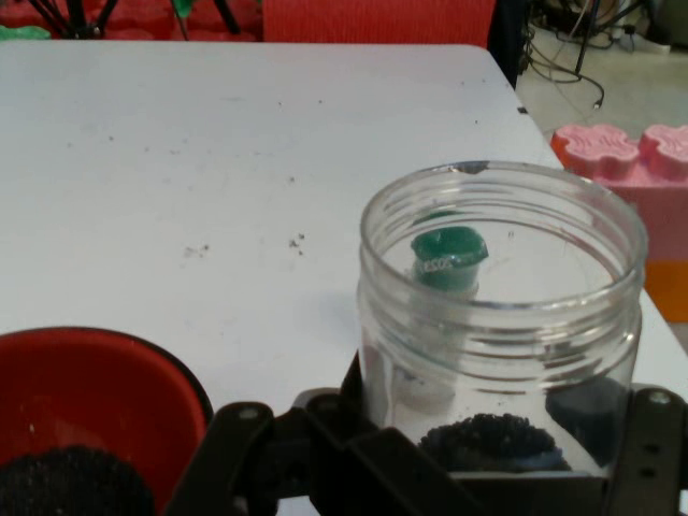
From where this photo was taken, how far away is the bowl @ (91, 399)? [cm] 31 centimeters
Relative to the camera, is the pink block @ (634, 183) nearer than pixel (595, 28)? yes
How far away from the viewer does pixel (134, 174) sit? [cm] 54 centimeters
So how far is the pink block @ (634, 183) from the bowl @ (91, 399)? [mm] 946 millimeters
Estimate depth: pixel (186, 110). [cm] 64 centimeters
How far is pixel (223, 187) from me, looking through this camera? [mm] 529 millimeters
